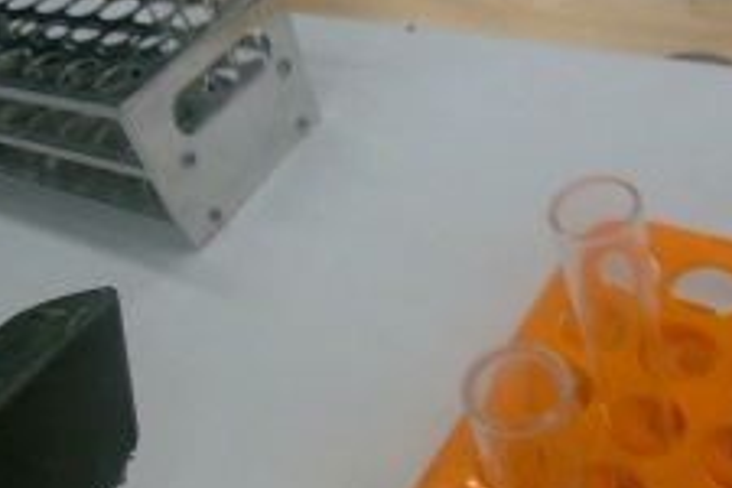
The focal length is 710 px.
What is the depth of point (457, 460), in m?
0.167
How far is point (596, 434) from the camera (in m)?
0.163
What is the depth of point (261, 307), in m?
0.282
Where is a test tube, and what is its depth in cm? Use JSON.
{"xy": [600, 203], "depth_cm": 11.8}
